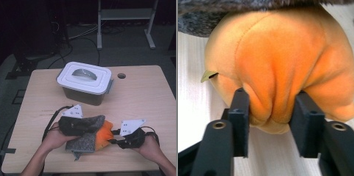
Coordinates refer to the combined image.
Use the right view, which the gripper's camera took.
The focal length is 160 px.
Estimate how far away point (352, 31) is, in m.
0.308
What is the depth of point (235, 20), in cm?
9.9
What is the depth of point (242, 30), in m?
0.081
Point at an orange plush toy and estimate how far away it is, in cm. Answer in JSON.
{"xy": [281, 62], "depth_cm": 7.7}
